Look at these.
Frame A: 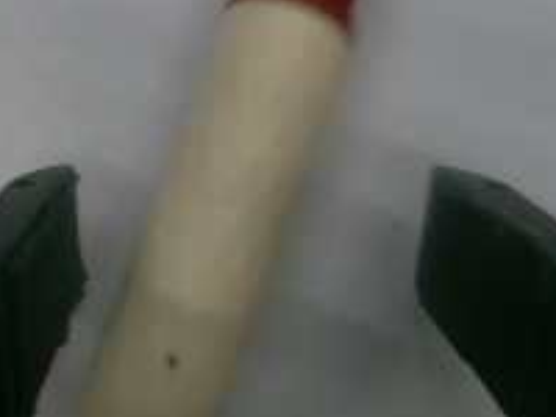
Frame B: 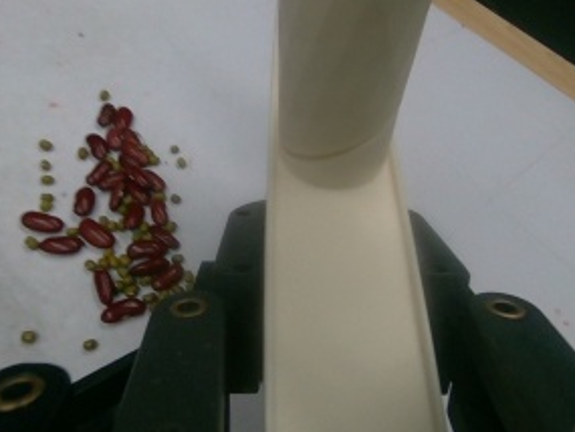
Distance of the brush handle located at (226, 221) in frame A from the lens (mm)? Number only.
98
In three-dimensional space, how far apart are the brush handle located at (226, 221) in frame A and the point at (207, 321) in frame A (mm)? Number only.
16
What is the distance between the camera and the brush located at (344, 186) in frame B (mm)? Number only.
94
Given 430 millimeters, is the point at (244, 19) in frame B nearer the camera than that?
yes
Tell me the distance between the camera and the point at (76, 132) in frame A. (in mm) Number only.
112
